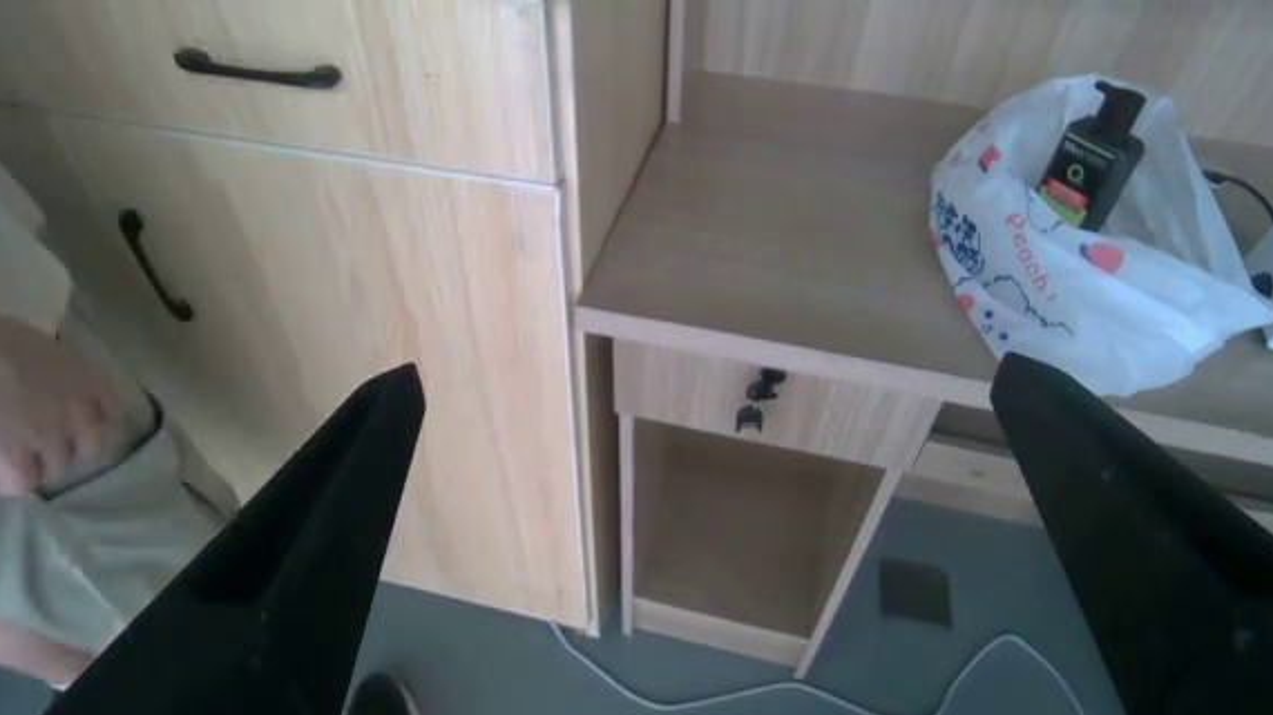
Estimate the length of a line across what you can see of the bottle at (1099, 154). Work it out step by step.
Physical size ~ 5.8 cm
Endpoints: (1064, 135), (1131, 173)
Size in pixels = sqrt((1131 - 1064)**2 + (173 - 135)**2) = 77 px
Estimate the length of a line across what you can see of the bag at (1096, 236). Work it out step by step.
Physical size ~ 21.8 cm
Endpoints: (962, 305), (1205, 182)
Size in pixels = sqrt((1205 - 962)**2 + (305 - 182)**2) = 272 px
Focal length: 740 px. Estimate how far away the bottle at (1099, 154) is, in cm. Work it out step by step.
Depth = focal length * physical size / size in pixels = 740 * 5.8 / 77 = 55.7 cm
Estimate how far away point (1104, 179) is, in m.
0.58
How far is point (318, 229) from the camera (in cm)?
56.5
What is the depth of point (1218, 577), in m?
0.08
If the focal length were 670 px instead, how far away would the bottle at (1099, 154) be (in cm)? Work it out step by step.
Depth = focal length * physical size / size in pixels = 670 * 5.8 / 77 = 50.5 cm
